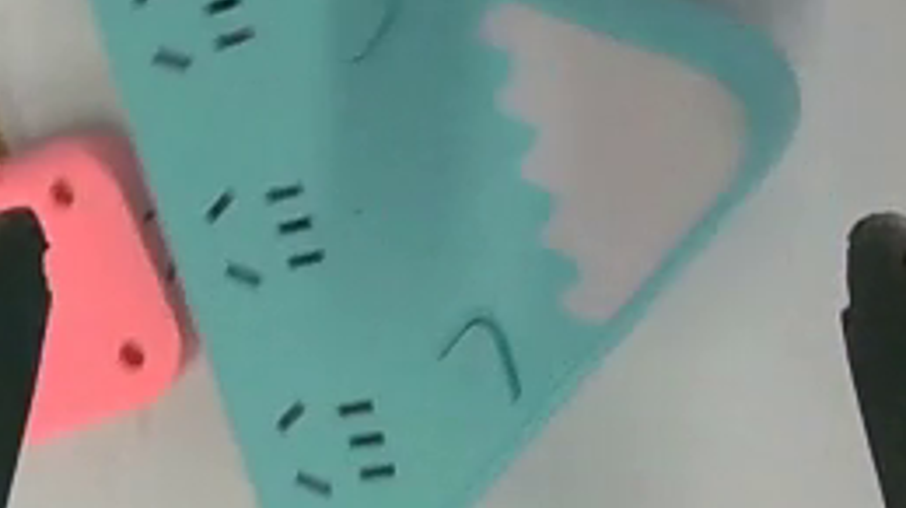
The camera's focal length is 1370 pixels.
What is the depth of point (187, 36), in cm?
24.7
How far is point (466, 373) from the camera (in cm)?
24.0
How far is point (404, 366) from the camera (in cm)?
24.4
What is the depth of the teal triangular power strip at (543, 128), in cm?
24.9
